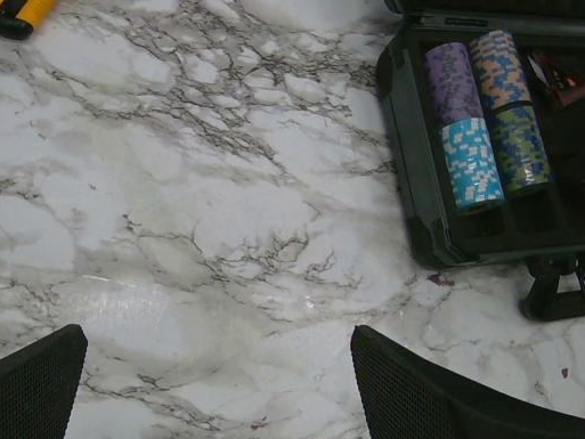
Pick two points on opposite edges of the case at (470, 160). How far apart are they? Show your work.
Real size ≈ 16.3 cm
Edge pixels: (395, 160), (575, 160)
Size in pixels = 575 - 395 = 180 px
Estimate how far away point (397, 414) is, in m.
0.110
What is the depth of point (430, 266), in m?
0.386
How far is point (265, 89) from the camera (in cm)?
39.0
